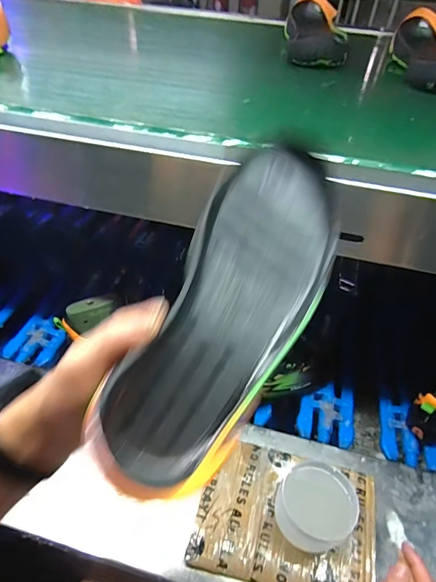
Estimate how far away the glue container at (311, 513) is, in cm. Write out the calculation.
Endpoints: (316, 462), (316, 554)
Actual span ≈ 11.7 cm
Span in the image = 554 − 462 = 92 px
Focal length ≈ 380 px
Distance from the camera = focal length × actual span / span in the image = 380 × 11.7 / 92 = 48.3 cm
